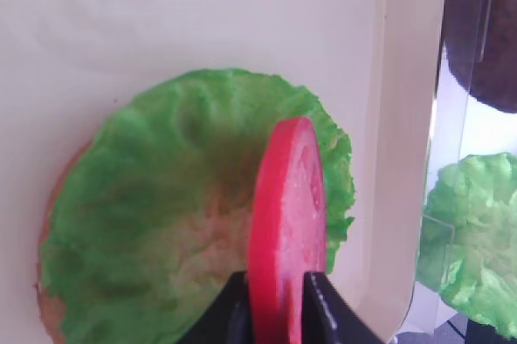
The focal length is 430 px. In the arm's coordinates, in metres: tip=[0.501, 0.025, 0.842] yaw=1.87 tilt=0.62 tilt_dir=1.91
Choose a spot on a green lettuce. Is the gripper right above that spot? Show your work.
Green lettuce: at (155, 244)
Going straight down, the gripper lands at: (214, 238)
Error right in the picture ≈ -0.021 m
Error up in the picture ≈ 0.004 m
Picture right, in the arm's axes = (cos(yaw), sin(yaw)) = (cos(1.87), sin(1.87)) = (-0.295, 0.956)
Picture up, in the arm's axes = (-sin(yaw), cos(yaw)) = (-0.956, -0.295)
Move = error right * picture right + error up * picture up = -0.021 * (-0.295, 0.956) + 0.004 * (-0.956, -0.295) = (0.002, -0.021) m
Goal = tip + move = (0.501, 0.025) + (0.002, -0.021) = (0.503, 0.004) m
Distance to move = sqrt(0.002^2 + (-0.021)^2) = 0.021 m
Lined up (within 0.02 m)? 0.021 >= 0.02, so no
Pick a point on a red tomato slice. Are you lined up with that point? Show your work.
Red tomato slice: at (288, 244)
Going straight down, the gripper lands at: (214, 238)
Error right in the picture ≈ -0.006 m (as if seen from straight overhead; perspective puts the point's pixel right of the landing spot)
Error up in the picture ≈ 0.021 m
Picture right, in the arm's axes = (cos(yaw), sin(yaw)) = (cos(1.87), sin(1.87)) = (-0.295, 0.956)
Picture up, in the arm's axes = (-sin(yaw), cos(yaw)) = (-0.956, -0.295)
Move = error right * picture right + error up * picture up = -0.006 * (-0.295, 0.956) + 0.021 * (-0.956, -0.295) = (-0.018, -0.012) m
Goal = tip + move = (0.501, 0.025) + (-0.018, -0.012) = (0.483, 0.013) m
Distance to move = sqrt((-0.018)^2 + (-0.012)^2) = 0.022 m
Lined up (within 0.02 m)? 0.022 >= 0.02, so no
